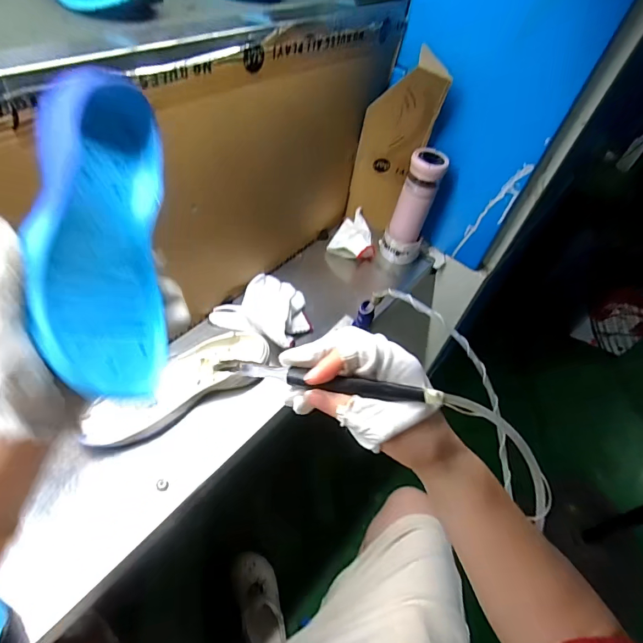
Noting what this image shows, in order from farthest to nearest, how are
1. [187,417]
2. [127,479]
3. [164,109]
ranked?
[187,417], [127,479], [164,109]

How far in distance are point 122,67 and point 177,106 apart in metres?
0.074

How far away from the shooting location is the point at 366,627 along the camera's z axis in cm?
51.6

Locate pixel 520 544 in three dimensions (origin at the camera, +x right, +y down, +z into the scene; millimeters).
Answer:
(144, 162, 301)

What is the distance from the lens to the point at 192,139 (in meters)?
0.509

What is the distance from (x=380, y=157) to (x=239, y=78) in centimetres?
40.6

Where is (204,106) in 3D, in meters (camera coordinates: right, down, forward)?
(-0.139, -0.257, 0.497)

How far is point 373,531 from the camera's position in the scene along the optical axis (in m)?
0.687

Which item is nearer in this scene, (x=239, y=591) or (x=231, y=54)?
(x=231, y=54)

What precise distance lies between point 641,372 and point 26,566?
1.531 m

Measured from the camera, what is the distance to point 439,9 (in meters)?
0.725

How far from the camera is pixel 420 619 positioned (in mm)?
508

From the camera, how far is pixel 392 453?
296 millimetres

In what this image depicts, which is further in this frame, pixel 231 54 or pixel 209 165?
pixel 209 165

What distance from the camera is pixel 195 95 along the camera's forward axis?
0.480 metres

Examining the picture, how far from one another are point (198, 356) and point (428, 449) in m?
0.457

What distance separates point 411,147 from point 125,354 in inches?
27.95

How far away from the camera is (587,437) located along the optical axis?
164.2 centimetres

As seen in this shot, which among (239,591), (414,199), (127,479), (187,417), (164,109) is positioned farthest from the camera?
(239,591)

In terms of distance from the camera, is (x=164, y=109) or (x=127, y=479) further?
(x=127, y=479)

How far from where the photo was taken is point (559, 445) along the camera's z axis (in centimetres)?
176.5

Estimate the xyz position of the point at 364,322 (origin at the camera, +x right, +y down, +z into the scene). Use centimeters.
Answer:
(6.5, 0.1, 63.1)

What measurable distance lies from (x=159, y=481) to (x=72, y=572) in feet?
0.427
